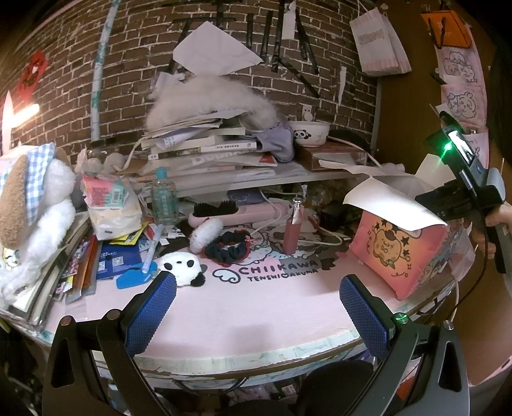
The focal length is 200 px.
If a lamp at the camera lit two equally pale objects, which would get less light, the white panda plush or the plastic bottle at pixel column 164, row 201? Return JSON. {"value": "the plastic bottle"}
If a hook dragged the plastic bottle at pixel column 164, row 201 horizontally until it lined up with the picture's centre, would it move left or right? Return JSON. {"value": "right"}
